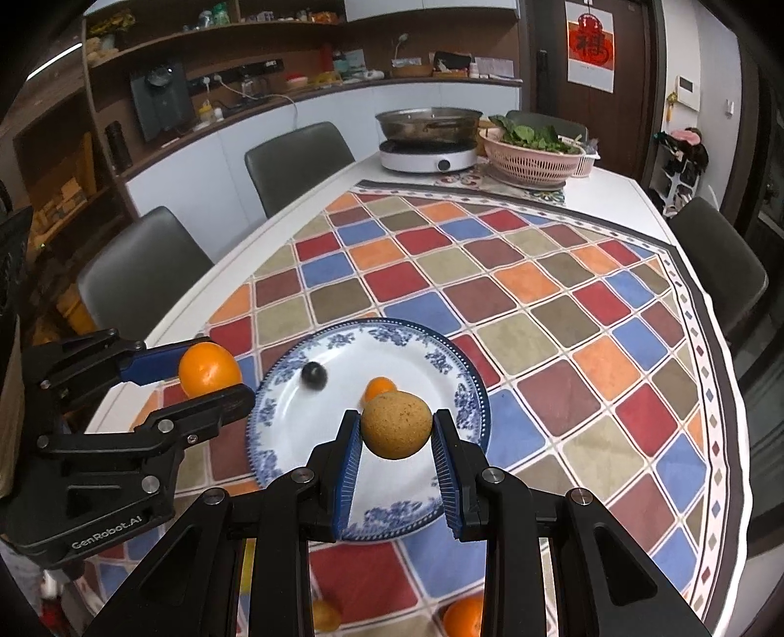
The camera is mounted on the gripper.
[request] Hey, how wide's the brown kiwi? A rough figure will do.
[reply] about 26 millimeters
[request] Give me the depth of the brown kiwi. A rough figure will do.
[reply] about 104 millimeters
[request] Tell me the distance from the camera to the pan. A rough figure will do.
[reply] about 524 millimeters
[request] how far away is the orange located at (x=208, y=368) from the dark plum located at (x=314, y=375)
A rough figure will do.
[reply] about 155 millimeters
